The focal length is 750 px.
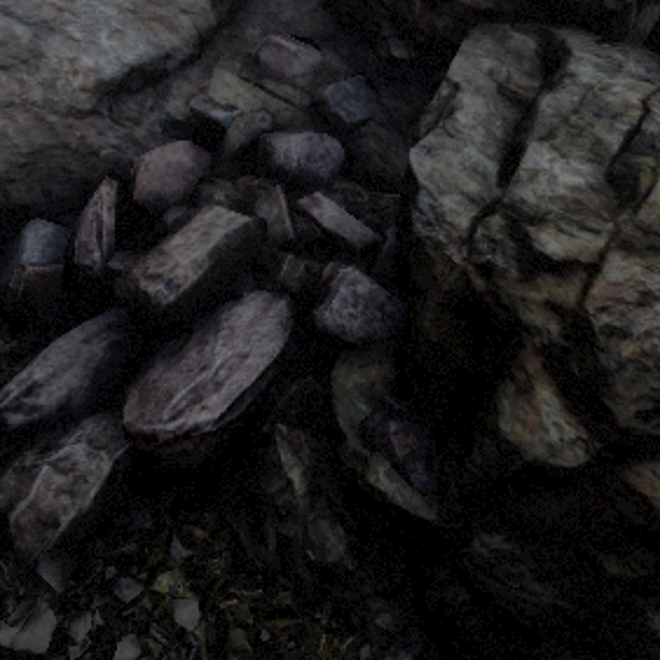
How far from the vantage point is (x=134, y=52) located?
658 centimetres

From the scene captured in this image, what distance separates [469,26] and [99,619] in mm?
4908

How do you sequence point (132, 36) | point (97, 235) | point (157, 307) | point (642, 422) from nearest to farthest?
1. point (642, 422)
2. point (157, 307)
3. point (97, 235)
4. point (132, 36)

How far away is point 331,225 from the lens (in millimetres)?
5691

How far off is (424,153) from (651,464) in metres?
2.22

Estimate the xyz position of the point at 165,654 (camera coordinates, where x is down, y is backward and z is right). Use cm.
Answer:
(164, -438, -87)

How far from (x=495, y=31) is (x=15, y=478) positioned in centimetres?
465

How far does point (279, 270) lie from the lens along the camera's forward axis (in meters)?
5.45

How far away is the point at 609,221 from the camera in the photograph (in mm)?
3988

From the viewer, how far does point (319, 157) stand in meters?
6.18

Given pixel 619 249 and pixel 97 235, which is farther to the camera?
pixel 97 235

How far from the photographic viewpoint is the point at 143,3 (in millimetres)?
6667

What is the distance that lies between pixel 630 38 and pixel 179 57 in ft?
13.2

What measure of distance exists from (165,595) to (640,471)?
8.76ft

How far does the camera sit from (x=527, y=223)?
3986 mm

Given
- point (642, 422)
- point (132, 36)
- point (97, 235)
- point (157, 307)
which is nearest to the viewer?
point (642, 422)

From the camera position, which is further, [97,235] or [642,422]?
[97,235]

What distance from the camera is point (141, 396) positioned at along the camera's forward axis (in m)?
4.84

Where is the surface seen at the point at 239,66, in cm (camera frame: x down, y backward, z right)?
(-257, -691, -87)

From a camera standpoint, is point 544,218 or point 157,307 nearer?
point 544,218

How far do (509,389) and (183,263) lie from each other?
237cm

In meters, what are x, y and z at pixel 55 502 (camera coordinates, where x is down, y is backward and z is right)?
(0.91, -4.52, -1.55)

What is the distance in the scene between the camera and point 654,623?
410 cm
